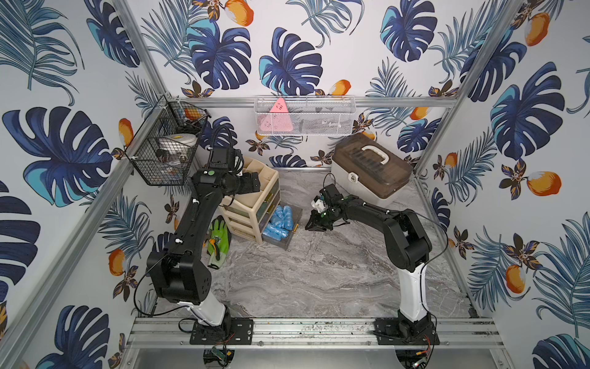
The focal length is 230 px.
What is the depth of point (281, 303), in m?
0.823
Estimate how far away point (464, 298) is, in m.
0.855
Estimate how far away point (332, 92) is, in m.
0.945
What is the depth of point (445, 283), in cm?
86.5
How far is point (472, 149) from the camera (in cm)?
88.5
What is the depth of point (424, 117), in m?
1.035
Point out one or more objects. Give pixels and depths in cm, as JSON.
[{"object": "pink triangle item", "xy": [278, 115], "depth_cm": 94.3}]
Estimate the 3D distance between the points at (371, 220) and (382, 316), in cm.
39.2
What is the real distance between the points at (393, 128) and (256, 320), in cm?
100.2
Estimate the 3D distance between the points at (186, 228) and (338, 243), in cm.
65.4
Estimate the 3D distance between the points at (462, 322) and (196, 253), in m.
0.901
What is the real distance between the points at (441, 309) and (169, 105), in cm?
129.1
